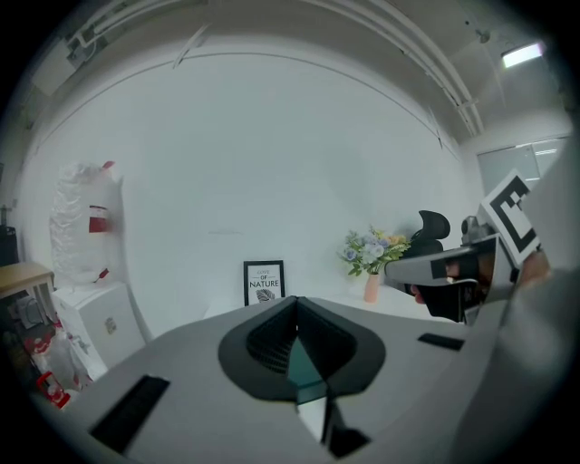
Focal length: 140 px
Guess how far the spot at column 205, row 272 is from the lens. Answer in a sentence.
It's roughly 455 millimeters from the lens.
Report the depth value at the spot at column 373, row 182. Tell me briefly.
Close to 635 millimeters.
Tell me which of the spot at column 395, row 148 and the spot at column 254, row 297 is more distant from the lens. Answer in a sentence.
The spot at column 395, row 148 is farther.
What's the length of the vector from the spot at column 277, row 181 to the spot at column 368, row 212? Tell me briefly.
462 millimeters
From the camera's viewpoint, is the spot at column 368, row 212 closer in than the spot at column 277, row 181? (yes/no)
no
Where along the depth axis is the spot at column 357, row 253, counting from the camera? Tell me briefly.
Maybe 478 millimeters.
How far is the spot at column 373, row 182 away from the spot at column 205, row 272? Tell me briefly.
883 millimeters or so.
